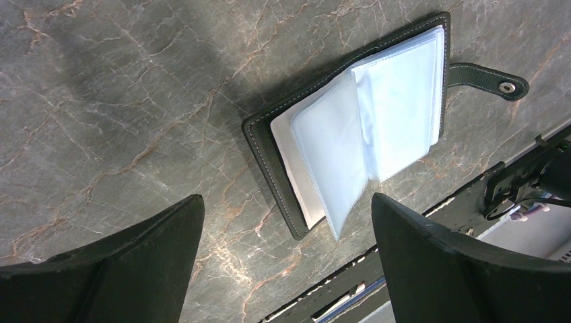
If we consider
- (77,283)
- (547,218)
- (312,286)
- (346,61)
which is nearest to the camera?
(77,283)

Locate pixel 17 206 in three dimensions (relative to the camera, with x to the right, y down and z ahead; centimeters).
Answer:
(-13.4, 2.1, 14.1)

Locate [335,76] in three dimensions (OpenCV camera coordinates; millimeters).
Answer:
(27, -51, 174)

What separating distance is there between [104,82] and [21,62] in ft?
0.094

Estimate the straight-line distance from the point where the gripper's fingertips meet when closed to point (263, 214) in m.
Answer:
0.069

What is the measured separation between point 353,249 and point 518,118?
222mm

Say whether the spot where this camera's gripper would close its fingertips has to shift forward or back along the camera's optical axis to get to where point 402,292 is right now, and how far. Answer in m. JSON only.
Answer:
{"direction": "back", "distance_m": 0.042}

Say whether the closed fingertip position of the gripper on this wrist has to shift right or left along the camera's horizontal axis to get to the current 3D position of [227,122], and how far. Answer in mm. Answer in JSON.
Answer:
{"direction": "left", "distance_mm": 34}

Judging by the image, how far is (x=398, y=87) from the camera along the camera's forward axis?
7.58 inches

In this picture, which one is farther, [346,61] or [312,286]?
[312,286]

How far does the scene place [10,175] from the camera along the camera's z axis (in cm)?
13.4

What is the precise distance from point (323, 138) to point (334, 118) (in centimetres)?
1.5

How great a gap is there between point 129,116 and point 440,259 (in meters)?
0.146

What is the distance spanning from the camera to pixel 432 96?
0.692 feet

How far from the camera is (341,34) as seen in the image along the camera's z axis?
0.562 ft

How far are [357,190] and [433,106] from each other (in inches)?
3.35

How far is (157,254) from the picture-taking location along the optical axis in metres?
0.096

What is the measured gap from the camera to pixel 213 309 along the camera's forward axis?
0.789 ft

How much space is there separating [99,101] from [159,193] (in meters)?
0.059

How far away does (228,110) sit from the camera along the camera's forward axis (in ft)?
0.537

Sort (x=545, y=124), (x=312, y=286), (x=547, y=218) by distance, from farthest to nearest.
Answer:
(x=547, y=218) → (x=545, y=124) → (x=312, y=286)

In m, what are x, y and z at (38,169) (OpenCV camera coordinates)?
(-0.120, 0.003, 0.137)

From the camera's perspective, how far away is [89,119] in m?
0.137

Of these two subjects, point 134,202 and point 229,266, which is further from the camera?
point 229,266

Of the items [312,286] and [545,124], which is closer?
[312,286]

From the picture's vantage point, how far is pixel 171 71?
0.142 meters

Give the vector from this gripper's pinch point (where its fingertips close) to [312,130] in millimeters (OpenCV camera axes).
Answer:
(15, -37, 17)
